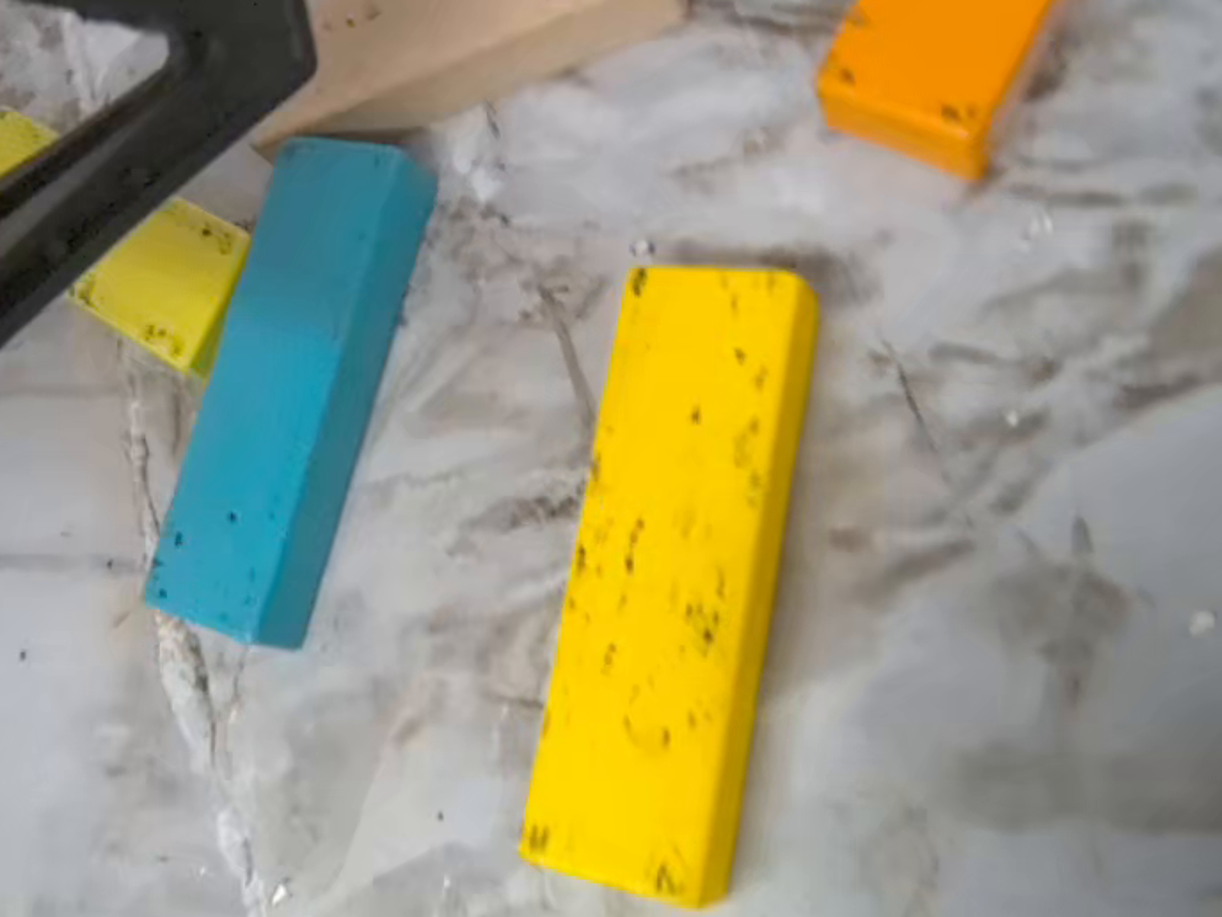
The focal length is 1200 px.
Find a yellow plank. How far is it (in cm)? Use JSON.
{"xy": [663, 583], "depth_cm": 18.2}
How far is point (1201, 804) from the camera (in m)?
0.158
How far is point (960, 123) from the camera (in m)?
0.177
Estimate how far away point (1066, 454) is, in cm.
17.4
